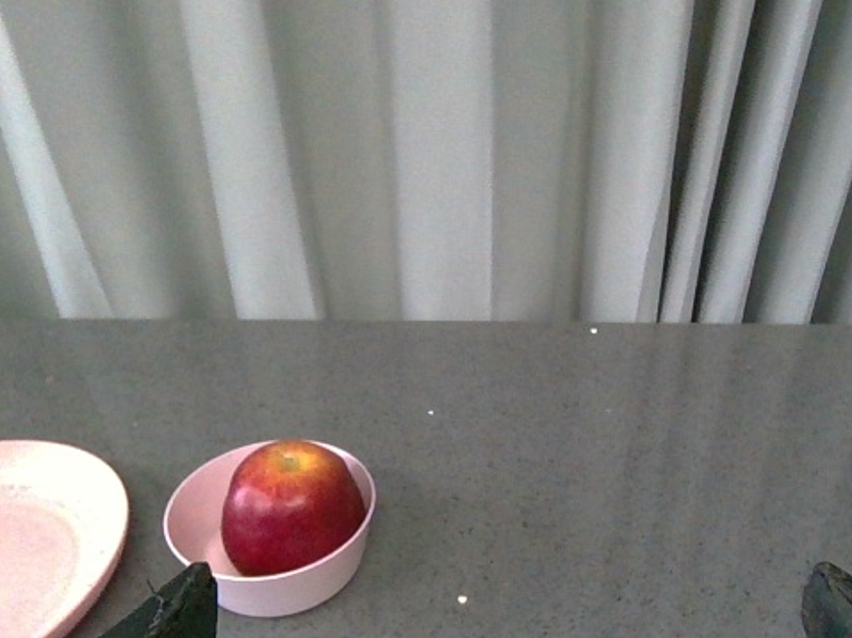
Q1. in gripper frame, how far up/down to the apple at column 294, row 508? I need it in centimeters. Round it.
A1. 16 down

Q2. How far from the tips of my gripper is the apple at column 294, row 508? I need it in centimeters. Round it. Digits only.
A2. 29

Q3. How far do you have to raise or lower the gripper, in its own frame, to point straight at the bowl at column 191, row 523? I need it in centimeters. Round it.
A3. 19 down

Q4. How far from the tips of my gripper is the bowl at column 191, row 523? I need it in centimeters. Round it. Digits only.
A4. 36

